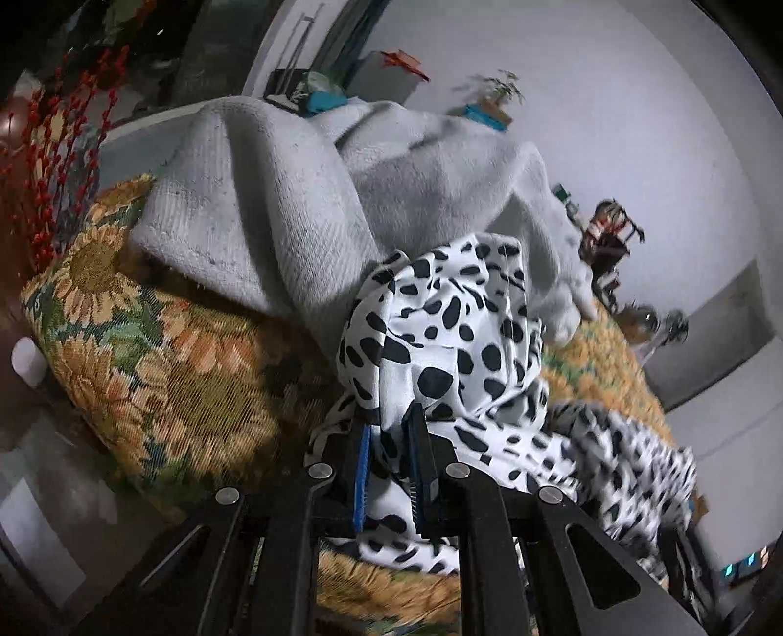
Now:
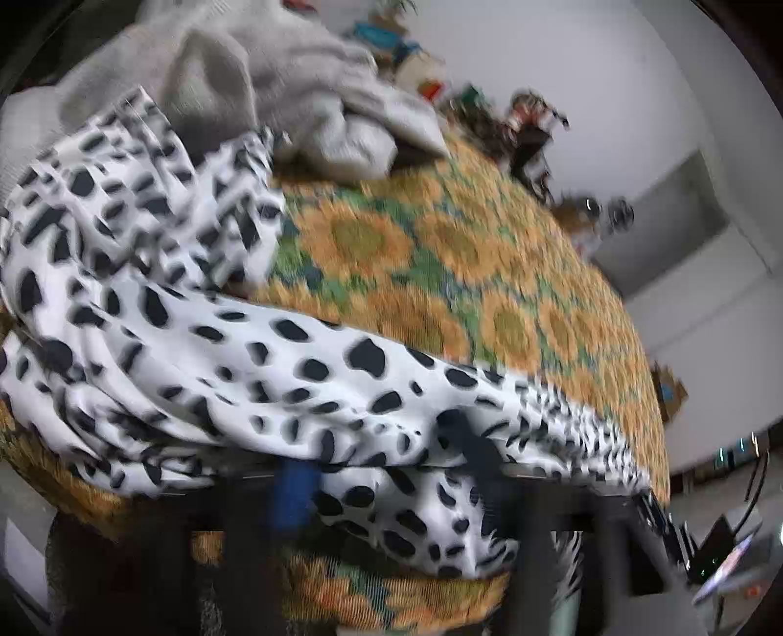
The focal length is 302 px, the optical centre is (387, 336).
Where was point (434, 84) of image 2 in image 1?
hidden
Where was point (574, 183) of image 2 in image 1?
[639, 296]
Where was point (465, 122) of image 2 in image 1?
hidden
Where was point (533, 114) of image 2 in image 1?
[614, 223]
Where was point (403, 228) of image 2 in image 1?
[574, 388]
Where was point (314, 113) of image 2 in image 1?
[559, 302]
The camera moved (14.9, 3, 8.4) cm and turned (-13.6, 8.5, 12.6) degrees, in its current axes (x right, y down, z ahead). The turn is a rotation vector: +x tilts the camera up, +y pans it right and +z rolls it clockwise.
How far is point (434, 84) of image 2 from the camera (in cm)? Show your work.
Match in image 1: hidden, so can't triangulate
Depth ≈ 144.1 cm
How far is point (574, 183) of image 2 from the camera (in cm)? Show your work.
Match in image 1: (639, 296)
Lens distortion: too large to triangulate
Depth ≈ 218.7 cm
